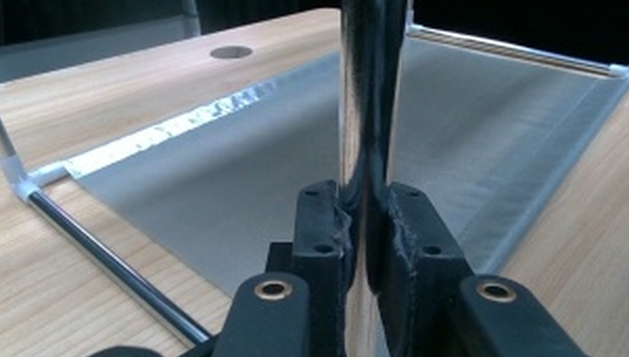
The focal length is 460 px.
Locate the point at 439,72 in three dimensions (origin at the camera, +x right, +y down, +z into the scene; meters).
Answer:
(0.130, -0.110, 0.475)

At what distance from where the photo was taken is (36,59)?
5.025 feet

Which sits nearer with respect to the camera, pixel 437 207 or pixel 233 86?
pixel 437 207

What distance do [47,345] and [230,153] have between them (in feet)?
0.580

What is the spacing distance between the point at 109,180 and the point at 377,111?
0.268 meters

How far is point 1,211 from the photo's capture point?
27.3cm

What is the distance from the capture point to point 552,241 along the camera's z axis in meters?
0.248

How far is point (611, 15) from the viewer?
820 mm

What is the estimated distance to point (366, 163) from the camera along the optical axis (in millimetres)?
85

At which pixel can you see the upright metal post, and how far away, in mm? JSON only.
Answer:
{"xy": [370, 101], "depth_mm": 79}

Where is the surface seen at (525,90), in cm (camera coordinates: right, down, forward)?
(19.9, -8.3, 42.9)

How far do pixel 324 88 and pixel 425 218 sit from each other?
14.25 inches

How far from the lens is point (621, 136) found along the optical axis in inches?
13.94

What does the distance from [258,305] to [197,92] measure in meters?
0.394

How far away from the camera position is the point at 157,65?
500mm

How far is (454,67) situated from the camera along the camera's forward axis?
0.486 meters

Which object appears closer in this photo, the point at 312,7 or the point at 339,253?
the point at 339,253

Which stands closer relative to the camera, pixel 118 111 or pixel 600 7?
pixel 118 111
